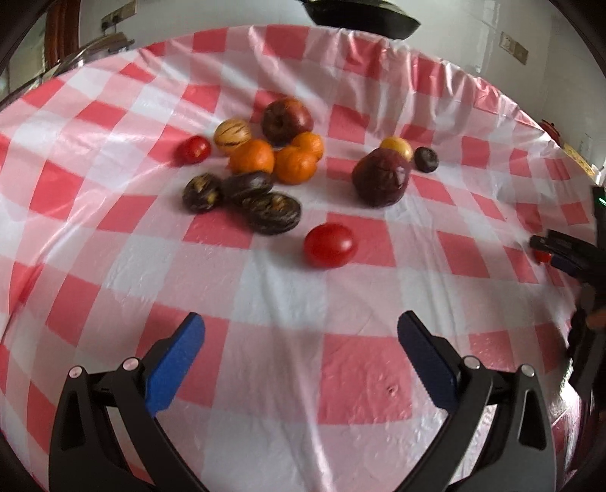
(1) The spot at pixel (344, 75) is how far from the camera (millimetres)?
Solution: 246 mm.
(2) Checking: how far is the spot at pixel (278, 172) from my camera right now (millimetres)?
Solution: 216 mm.
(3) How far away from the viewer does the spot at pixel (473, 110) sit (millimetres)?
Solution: 237 mm.
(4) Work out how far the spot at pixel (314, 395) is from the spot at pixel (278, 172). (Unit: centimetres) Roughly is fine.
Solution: 19 cm.
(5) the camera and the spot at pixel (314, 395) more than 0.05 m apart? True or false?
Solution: True.
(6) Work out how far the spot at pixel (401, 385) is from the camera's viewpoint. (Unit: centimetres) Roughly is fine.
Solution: 11 cm.
